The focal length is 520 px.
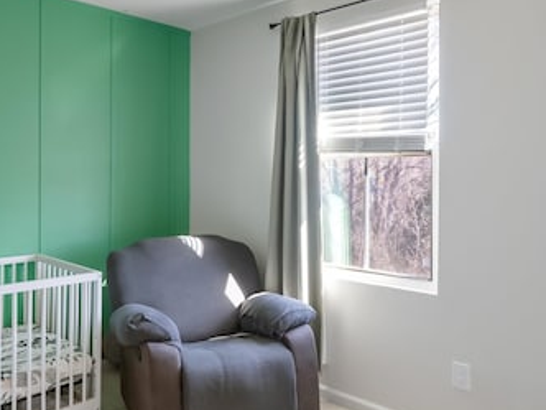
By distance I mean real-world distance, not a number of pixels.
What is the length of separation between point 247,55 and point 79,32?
3.77ft

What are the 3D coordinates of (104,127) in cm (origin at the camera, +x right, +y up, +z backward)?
(-118, 54, -348)

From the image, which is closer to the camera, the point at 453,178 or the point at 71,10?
the point at 453,178

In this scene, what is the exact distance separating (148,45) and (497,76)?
7.76ft

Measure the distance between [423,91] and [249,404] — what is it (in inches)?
71.0

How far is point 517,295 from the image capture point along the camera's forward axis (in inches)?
101

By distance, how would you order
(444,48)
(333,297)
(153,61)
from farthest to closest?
(153,61), (333,297), (444,48)

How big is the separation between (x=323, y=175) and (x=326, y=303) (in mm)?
783

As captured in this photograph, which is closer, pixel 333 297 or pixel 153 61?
pixel 333 297

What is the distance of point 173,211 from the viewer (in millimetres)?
4017

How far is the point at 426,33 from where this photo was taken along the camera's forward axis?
9.15ft

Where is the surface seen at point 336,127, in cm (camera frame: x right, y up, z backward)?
(37, 47, -320)

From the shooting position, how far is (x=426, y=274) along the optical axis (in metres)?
2.98

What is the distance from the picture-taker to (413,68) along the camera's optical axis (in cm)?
285

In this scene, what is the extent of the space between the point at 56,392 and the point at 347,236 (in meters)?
1.84

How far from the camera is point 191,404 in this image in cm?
239

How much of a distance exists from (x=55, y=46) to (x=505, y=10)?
2.54m

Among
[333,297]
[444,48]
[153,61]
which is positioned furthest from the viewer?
[153,61]

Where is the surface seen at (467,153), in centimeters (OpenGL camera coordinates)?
(93, 25, -266)

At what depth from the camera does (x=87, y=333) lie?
2.58m

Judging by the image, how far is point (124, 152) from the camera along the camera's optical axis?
11.9 feet

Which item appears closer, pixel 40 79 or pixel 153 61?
pixel 40 79

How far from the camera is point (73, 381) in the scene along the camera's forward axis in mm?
2533
